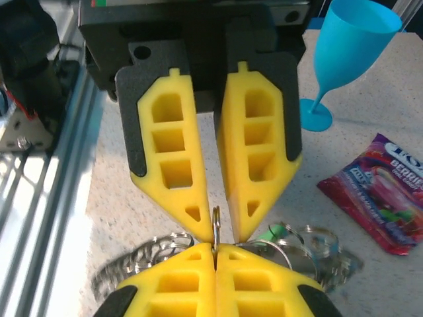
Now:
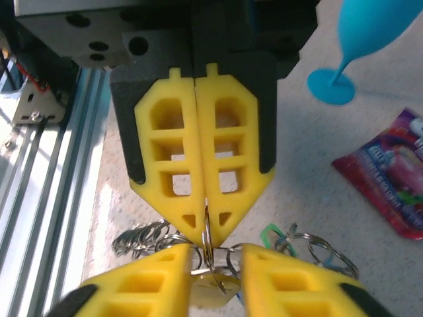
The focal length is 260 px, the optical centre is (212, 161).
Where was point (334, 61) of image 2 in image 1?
[312, 92]
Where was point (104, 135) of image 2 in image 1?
[93, 160]
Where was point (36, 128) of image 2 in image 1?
[20, 156]
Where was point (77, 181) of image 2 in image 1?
[63, 209]
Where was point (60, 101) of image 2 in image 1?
[48, 128]
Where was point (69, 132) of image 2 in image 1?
[56, 158]
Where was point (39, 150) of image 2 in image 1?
[24, 178]
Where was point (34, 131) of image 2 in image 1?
[18, 158]
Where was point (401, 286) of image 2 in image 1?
[393, 304]
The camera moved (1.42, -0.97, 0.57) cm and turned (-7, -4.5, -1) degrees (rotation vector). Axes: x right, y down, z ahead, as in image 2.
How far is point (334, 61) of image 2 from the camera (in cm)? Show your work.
Same point in image 1: (312, 92)
Lens distortion: small
With the camera's turn undone = (312, 92) rotated by (7, 4.5, 1) degrees = (343, 56)
Disparity in x = 343 − 334 = 9 px, too small to triangulate
Depth ≈ 42.8 cm
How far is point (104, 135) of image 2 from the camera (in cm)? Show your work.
Same point in image 1: (93, 160)
Lens distortion: small
With the camera's turn undone = (93, 160) rotated by (7, 4.5, 1) degrees = (116, 127)
Disparity in x = 116 − 104 = 12 px
Pixels from centre = 116 − 212 = -96 px
Depth = (focal length × move right − pixels from centre × move ahead) ÷ disparity = (260 × 1.42 − (-96) × 0.57) ÷ 12 = (369.2 − (-54.72)) ÷ 12 = 423.92 ÷ 12 = 35.3 cm
